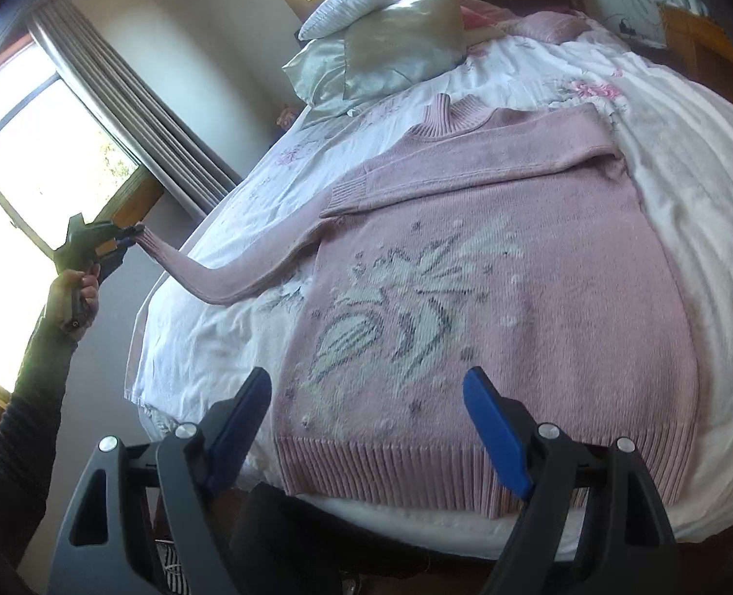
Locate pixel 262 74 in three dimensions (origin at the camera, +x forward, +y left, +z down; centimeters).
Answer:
(167.9, 78.8, -168.7)

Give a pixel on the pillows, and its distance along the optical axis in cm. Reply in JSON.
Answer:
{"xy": [392, 55], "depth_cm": 73.3}

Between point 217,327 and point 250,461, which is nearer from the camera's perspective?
point 250,461

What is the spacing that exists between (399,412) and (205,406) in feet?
1.053

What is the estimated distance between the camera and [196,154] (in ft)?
3.990

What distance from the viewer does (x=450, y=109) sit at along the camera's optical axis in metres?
0.468

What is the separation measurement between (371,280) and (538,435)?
0.296m

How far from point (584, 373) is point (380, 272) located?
249 millimetres

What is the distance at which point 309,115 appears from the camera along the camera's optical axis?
1.001 metres

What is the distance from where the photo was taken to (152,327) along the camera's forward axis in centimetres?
58.1

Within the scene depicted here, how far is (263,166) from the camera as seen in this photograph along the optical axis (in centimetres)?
89.1

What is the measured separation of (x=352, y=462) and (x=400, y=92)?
948mm

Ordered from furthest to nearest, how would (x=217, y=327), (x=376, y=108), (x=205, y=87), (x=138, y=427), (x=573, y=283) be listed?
(x=205, y=87) > (x=138, y=427) > (x=376, y=108) > (x=217, y=327) > (x=573, y=283)

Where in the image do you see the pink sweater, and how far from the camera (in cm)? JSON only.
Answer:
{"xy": [503, 288], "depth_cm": 25.4}

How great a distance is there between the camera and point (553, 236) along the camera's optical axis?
0.252 m

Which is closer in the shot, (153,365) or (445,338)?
(445,338)

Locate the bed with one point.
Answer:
(698, 181)

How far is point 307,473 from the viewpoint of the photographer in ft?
0.959

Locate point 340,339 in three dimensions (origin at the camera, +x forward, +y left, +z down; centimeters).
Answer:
(32.4, 2.8, 4.6)

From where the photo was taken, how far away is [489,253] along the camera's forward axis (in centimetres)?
28.6
